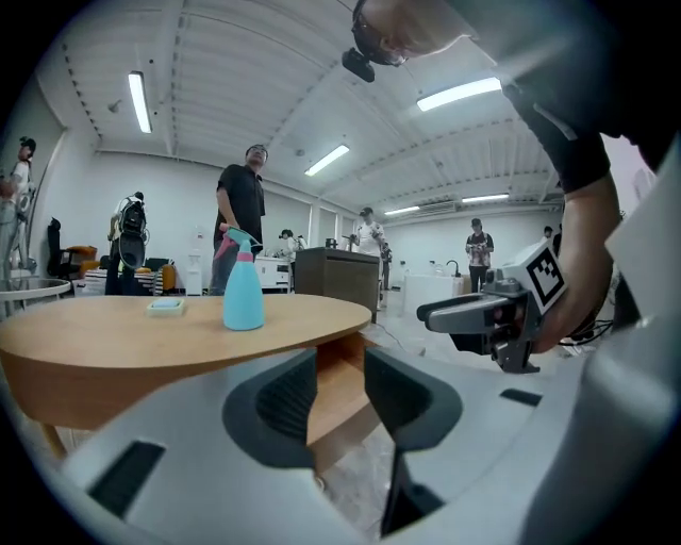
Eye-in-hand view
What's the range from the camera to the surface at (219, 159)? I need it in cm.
236.0
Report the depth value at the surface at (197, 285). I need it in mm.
2262
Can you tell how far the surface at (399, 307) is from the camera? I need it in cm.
263.6
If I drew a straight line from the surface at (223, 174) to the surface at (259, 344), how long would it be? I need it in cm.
123.7
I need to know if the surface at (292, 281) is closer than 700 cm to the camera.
yes
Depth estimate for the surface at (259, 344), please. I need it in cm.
21.1
